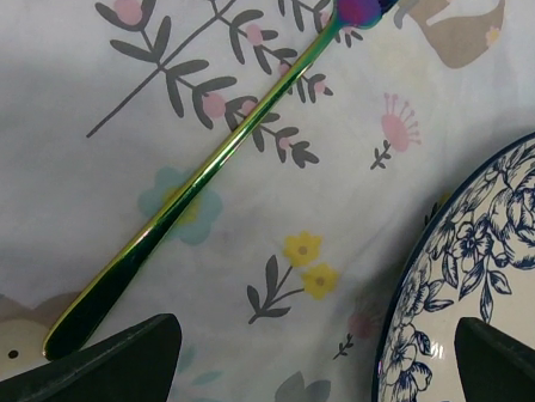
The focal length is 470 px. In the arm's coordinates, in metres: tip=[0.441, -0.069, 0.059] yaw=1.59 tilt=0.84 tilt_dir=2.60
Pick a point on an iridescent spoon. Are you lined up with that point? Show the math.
Iridescent spoon: pixel (364, 0)
Where the gripper would land if lowered straight down: (275, 301)
Error right in the picture ≈ 0.034 m
Error up in the picture ≈ 0.109 m
Picture right, in the arm's axes = (cos(yaw), sin(yaw)) = (cos(1.59), sin(1.59)) = (-0.019, 1.000)
Picture up, in the arm's axes = (-sin(yaw), cos(yaw)) = (-1.000, -0.019)
Move = error right * picture right + error up * picture up = 0.034 * (-0.019, 1.000) + 0.109 * (-1.000, -0.019) = (-0.110, 0.032) m
Target = tip + move = (0.441, -0.069) + (-0.110, 0.032) = (0.331, -0.037) m
Length of the move = sqrt((-0.110)^2 + 0.032^2) = 0.115 m
Lined up (within 0.02 m)? 0.115 >= 0.02, so no
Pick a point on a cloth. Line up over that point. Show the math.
Cloth: pixel (102, 85)
Where the gripper would land if lowered straight down: (275, 301)
Error right in the picture ≈ -0.055 m
Error up in the picture ≈ 0.073 m
Picture right, in the arm's axes = (cos(yaw), sin(yaw)) = (cos(1.59), sin(1.59)) = (-0.019, 1.000)
Picture up, in the arm's axes = (-sin(yaw), cos(yaw)) = (-1.000, -0.019)
Move = error right * picture right + error up * picture up = -0.055 * (-0.019, 1.000) + 0.073 * (-1.000, -0.019) = (-0.072, -0.056) m
Target = tip + move = (0.441, -0.069) + (-0.072, -0.056) = (0.369, -0.125) m
Length of the move = sqrt((-0.072)^2 + (-0.056)^2) = 0.091 m
Already lined up (within 0.02 m)? 0.091 >= 0.02, so no
